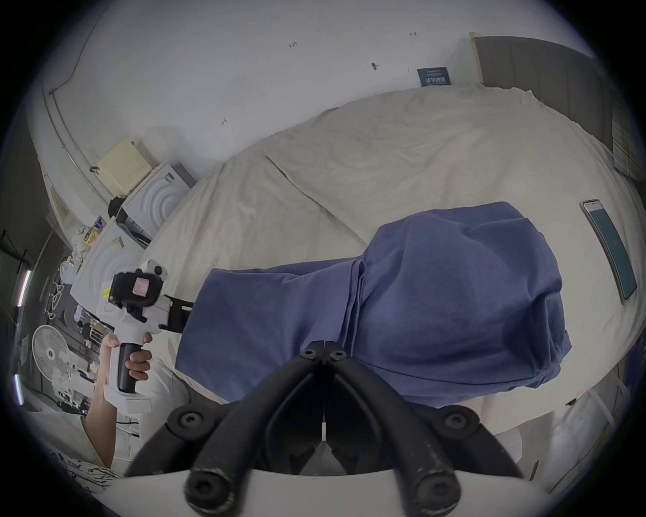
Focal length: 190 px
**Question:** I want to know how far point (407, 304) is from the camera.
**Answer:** 13.0 centimetres.

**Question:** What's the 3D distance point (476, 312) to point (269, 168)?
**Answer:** 56.0 centimetres.

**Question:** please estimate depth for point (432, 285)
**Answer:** 12.7 centimetres.

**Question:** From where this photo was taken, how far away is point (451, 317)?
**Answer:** 10.9 centimetres.

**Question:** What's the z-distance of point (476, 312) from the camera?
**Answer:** 10.0 centimetres.

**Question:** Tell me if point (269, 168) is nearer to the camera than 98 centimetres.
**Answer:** Yes.

